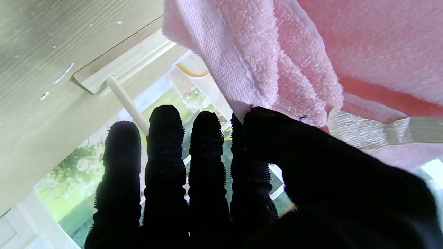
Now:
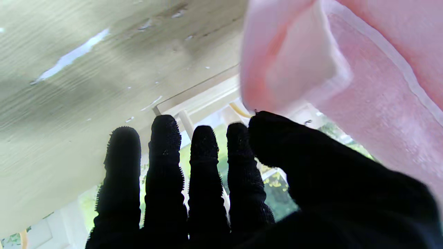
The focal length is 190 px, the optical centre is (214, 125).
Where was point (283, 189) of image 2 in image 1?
hidden
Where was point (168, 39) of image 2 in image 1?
out of view
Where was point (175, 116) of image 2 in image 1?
[103, 85]
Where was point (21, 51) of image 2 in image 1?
out of view
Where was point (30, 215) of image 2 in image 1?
out of view
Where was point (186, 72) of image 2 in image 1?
[92, 30]
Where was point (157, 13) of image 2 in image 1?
out of view
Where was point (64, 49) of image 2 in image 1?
out of view
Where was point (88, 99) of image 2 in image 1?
out of view
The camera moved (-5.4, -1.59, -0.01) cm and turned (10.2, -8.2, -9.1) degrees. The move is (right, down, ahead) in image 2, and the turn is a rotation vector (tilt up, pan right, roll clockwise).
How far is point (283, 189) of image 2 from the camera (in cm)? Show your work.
In image 1: hidden, so can't triangulate
Estimated depth: about 47.8 cm
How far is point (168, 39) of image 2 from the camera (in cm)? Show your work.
In image 1: out of view, so can't triangulate
Estimated depth: about 17.8 cm
